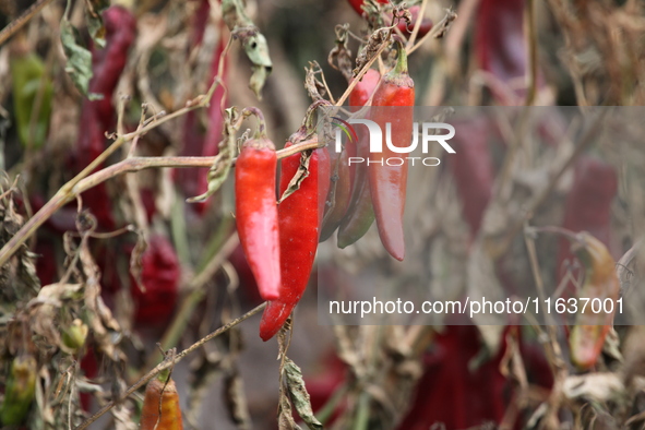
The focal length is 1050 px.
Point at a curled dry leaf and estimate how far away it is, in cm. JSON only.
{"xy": [222, 156], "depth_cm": 48.2}
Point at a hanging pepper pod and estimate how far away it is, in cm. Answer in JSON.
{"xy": [379, 165], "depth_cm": 52.6}
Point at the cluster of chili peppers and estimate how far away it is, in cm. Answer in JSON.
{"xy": [319, 200], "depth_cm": 50.7}
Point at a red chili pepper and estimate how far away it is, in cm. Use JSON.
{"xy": [103, 108], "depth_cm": 71.1}
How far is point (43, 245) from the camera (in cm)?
73.2
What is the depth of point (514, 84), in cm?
93.1
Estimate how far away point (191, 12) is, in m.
0.779
